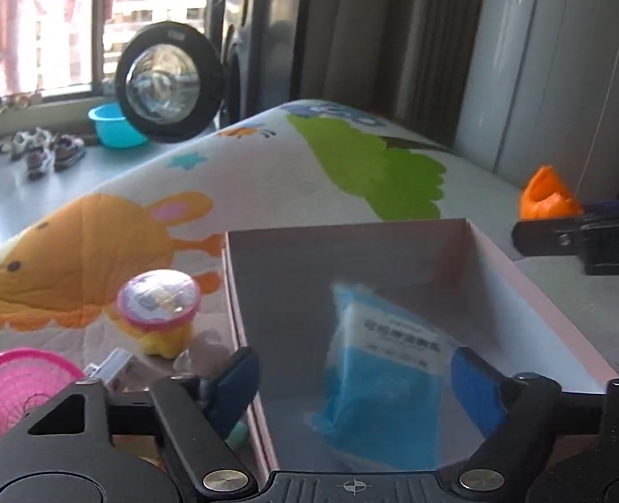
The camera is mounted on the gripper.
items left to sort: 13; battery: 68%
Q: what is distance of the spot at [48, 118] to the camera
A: 202.9 centimetres.
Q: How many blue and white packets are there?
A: Just one.
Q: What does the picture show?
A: A gripper is held over an open box with a blue and white packet inside, on a mat printed with cartoon animals, with a washing machine in the background.
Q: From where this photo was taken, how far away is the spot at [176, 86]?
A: 157.0 centimetres.
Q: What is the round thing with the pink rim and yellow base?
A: It is a small tub with a clear, shiny lid.
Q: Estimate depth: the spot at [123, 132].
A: 189.7 centimetres.
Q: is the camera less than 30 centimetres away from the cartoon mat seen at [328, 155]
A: No.
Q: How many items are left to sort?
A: There are 13 items left to sort.
